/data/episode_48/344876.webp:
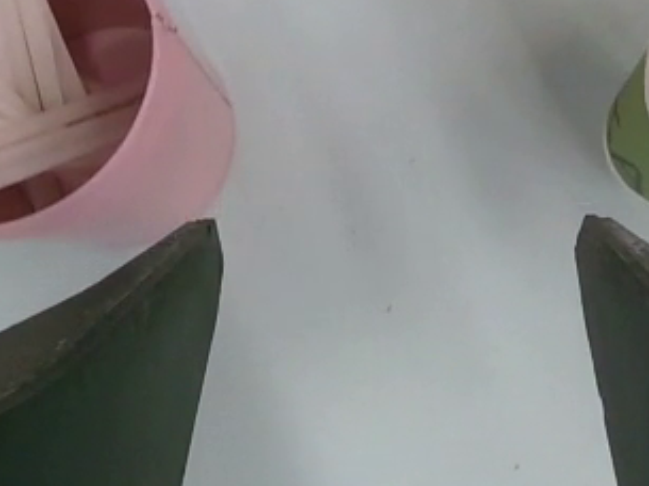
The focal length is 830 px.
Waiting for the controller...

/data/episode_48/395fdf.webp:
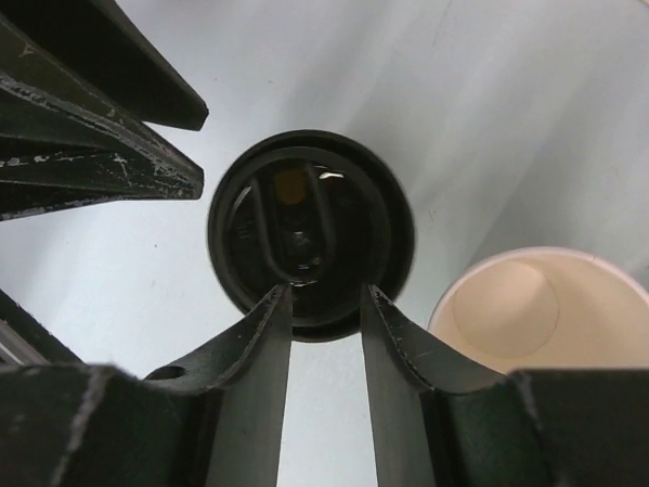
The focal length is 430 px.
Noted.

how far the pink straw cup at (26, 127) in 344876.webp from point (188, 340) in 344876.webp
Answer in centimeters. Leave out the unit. 19.0
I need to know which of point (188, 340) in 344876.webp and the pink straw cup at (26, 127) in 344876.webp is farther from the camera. pink straw cup at (26, 127) in 344876.webp
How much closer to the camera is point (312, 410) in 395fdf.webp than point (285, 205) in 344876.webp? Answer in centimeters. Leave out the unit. 10.4
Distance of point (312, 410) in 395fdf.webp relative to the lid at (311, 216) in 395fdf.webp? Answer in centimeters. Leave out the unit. 18.7
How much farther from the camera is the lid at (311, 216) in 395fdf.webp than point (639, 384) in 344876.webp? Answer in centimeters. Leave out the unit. 4.2
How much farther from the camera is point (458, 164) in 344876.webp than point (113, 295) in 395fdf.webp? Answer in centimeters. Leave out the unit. 5.8
